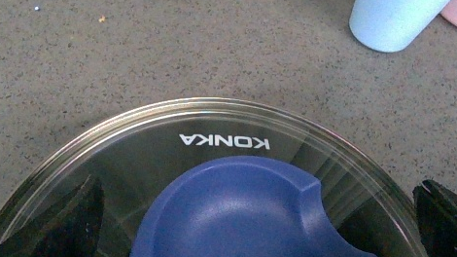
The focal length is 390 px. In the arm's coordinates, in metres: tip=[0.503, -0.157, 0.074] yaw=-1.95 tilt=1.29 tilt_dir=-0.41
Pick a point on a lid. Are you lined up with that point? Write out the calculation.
Lid: pixel (208, 130)
Going straight down, the gripper lands at: (253, 191)
Offset right in the picture ~ -0.009 m
Offset up in the picture ~ 0.051 m
Picture right, in the arm's axes = (cos(yaw), sin(yaw)) = (cos(-1.95), sin(-1.95)) = (-0.370, -0.929)
Picture up, in the arm's axes = (-sin(yaw), cos(yaw)) = (0.929, -0.370)
Move = offset right * picture right + offset up * picture up = -0.009 * (-0.370, -0.929) + 0.051 * (0.929, -0.370) = (0.051, -0.011) m
New position = tip + move = (0.503, -0.157) + (0.051, -0.011) = (0.554, -0.168) m
Distance to move = sqrt(0.051**2 + (-0.011)**2) = 0.052 m
Lined up (within 0.02 m)? 0.052 >= 0.02, so no
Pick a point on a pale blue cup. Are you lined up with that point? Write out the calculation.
Pale blue cup: pixel (407, 2)
Going straight down, the gripper lands at: (253, 191)
Offset right in the picture ~ 0.139 m
Offset up in the picture ~ 0.207 m
Picture right, in the arm's axes = (cos(yaw), sin(yaw)) = (cos(-1.95), sin(-1.95)) = (-0.370, -0.929)
Picture up, in the arm's axes = (-sin(yaw), cos(yaw)) = (0.929, -0.370)
Move = offset right * picture right + offset up * picture up = 0.139 * (-0.370, -0.929) + 0.207 * (0.929, -0.370) = (0.141, -0.206) m
New position = tip + move = (0.503, -0.157) + (0.141, -0.206) = (0.644, -0.363) m
Distance to move = sqrt(0.141**2 + (-0.206)**2) = 0.250 m
Lined up (within 0.02 m)? 0.250 >= 0.02, so no
